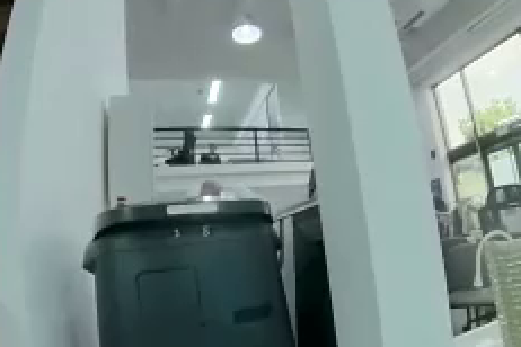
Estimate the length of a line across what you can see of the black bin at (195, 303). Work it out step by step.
Real size ≈ 53.5 cm
Edges: (98, 314), (281, 283)
Size in the image = sqrt((281 - 98)^2 + (314 - 283)^2) = 186 px
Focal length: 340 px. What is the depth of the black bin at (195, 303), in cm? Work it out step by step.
Depth = focal length * real size / size in the image = 340 * 53.5 / 186 = 97.8 cm
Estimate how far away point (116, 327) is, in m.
0.816
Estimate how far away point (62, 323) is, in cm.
88.6
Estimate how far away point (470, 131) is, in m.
5.865
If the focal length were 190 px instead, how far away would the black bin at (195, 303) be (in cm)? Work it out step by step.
Depth = focal length * real size / size in the image = 190 * 53.5 / 186 = 54.7 cm
